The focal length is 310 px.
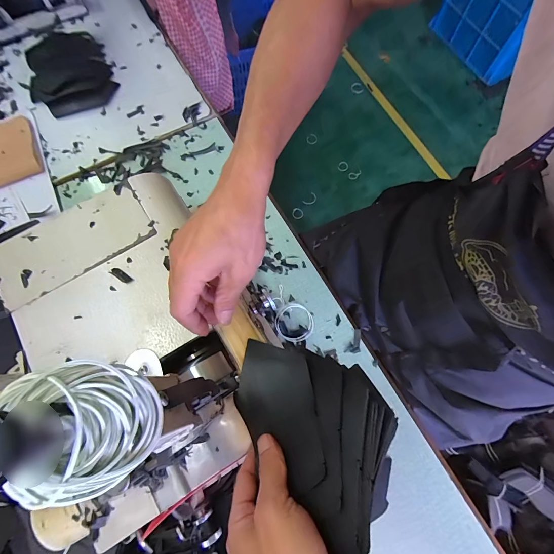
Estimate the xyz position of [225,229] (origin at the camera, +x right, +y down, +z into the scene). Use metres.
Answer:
(-0.041, -0.037, 0.239)

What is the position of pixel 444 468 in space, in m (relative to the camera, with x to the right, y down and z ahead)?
(0.224, 0.256, 0.409)

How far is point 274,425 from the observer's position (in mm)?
270

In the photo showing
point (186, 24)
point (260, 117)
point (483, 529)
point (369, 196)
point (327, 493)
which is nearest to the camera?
point (327, 493)

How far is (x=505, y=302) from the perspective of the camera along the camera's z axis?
0.31 m

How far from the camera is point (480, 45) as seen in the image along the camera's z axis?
1.81 metres

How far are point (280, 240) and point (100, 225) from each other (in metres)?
0.26

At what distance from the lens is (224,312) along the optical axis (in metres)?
0.28

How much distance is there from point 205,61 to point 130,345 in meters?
0.83

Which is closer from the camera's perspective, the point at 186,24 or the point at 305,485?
the point at 305,485

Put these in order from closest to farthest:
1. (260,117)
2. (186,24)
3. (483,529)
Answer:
(260,117) < (483,529) < (186,24)

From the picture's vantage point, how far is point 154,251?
35.4 cm

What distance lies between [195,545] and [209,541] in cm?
4.5

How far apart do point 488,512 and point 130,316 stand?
1011mm

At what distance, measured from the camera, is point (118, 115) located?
2.077ft

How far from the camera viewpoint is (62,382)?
0.426 ft

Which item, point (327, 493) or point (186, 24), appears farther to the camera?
point (186, 24)

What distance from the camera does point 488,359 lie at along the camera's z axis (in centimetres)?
34.2

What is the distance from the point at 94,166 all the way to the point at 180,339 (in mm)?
466

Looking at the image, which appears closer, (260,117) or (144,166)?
(260,117)

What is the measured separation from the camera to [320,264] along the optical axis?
1.748ft

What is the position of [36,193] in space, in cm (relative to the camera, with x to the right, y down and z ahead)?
(-43.9, -15.2, 55.8)

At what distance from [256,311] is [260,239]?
0.631 feet
